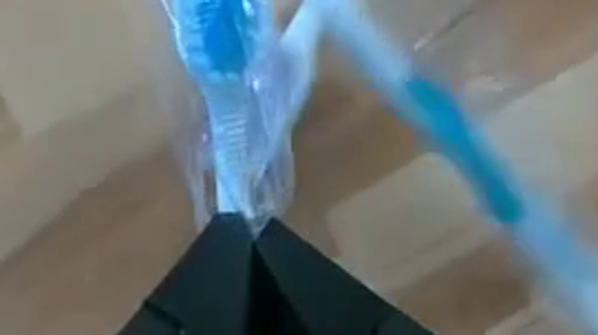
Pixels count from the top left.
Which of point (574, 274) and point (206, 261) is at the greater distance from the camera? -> Point (574, 274)
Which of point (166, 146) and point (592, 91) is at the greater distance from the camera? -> Point (592, 91)
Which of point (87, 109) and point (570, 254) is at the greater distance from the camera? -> Point (570, 254)
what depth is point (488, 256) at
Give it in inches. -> 7 in
